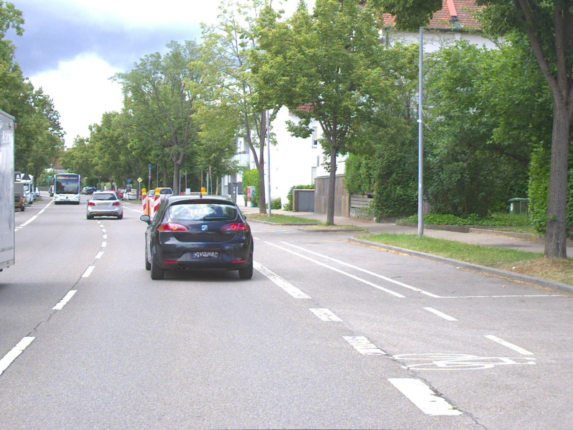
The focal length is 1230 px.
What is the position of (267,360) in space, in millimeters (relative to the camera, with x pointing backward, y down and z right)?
(-11188, 1314, -170)

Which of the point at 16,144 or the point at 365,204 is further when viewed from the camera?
the point at 365,204

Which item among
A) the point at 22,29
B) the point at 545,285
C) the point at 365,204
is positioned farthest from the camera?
the point at 22,29

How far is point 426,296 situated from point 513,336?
15.7 feet

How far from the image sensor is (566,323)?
14.3 metres

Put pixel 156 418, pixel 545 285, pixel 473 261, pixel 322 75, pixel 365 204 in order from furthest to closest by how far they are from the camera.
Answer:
pixel 365 204, pixel 322 75, pixel 473 261, pixel 545 285, pixel 156 418

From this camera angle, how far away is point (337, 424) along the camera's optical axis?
321 inches

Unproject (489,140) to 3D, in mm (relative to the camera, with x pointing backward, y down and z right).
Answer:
(-38077, -2299, 6313)

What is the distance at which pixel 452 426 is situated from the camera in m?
8.03

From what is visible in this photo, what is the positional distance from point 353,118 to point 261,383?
34133mm

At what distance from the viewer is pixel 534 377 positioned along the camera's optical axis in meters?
10.2

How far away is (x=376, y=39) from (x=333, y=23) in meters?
2.96

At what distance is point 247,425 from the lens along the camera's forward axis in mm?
8071

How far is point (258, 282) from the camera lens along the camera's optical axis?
65.9ft

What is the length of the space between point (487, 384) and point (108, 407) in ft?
10.0

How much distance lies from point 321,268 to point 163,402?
1587 cm

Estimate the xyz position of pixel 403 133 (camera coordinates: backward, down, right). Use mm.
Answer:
(-44518, -2942, 4251)

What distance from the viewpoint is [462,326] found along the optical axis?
14.1 metres

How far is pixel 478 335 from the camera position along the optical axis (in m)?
13.2

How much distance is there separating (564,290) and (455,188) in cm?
2613

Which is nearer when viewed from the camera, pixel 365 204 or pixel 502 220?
pixel 502 220

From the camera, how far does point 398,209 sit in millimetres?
52275

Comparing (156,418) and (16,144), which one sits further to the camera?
(16,144)
